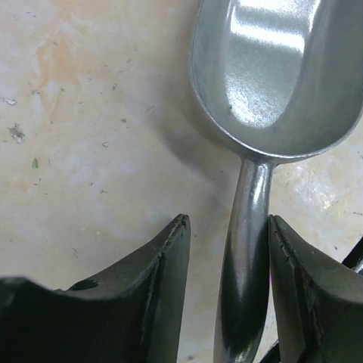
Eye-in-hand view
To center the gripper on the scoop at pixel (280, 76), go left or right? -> right
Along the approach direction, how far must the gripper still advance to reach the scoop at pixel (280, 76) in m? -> 0.067 m
